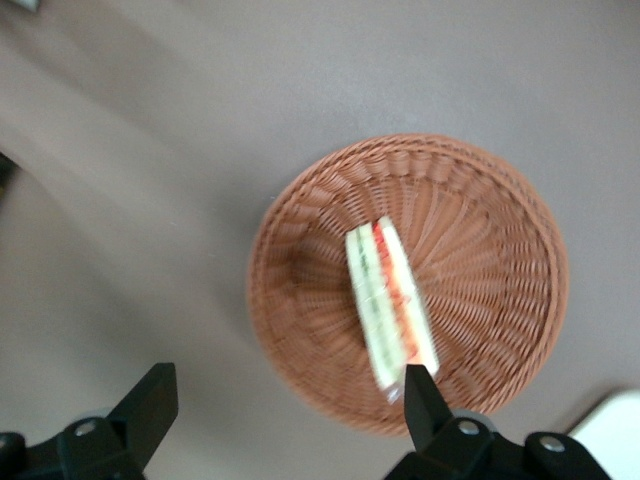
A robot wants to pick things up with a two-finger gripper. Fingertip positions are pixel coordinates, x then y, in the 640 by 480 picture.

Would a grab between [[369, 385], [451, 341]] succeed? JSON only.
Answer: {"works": true}

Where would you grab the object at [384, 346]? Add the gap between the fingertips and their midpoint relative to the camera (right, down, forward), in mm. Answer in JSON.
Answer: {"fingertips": [[344, 337], [445, 305]], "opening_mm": 88, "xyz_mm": [59, 64, 322]}

